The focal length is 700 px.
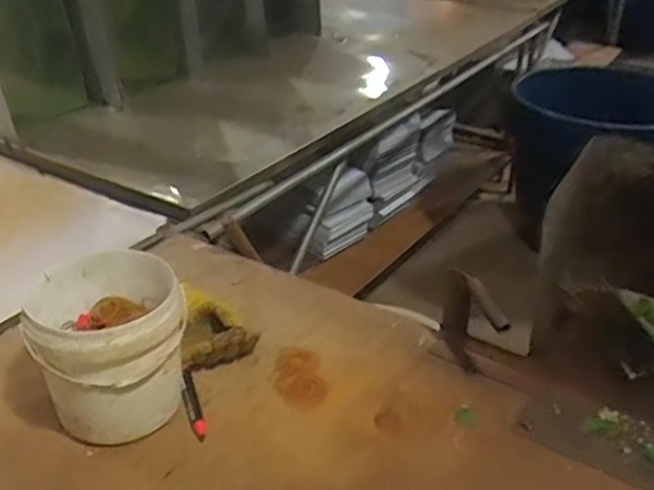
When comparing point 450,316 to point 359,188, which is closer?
point 450,316

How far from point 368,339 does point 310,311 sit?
10.8cm

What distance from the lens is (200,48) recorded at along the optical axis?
5.783 feet

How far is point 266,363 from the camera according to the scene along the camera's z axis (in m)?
0.93

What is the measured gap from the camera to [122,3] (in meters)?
1.78

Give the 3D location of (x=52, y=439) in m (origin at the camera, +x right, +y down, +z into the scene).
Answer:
(-0.316, 0.224, 0.810)

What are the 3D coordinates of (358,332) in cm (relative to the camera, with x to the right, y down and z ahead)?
(4.4, 12.1, 96.7)

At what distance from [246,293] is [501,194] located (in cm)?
175.4

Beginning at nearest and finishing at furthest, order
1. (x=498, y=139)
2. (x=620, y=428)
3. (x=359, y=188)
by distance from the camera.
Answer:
(x=620, y=428)
(x=359, y=188)
(x=498, y=139)

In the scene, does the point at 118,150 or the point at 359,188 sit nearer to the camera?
the point at 118,150

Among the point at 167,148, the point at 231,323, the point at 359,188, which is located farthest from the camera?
the point at 359,188

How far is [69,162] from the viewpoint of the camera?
1.44 meters

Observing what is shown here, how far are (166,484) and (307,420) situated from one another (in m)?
0.18

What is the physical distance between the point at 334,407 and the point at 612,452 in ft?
1.07

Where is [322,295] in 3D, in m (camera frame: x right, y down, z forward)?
(-0.006, 0.076, 1.060)

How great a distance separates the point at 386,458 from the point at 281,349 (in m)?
0.23

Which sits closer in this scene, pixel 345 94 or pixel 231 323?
pixel 231 323

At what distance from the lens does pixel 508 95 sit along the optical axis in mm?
2422

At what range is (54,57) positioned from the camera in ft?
5.41

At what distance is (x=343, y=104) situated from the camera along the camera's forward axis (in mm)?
1608

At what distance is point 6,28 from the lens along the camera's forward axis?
166.1 cm

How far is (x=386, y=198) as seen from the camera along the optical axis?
2.12 metres

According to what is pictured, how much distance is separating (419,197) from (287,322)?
131.9cm
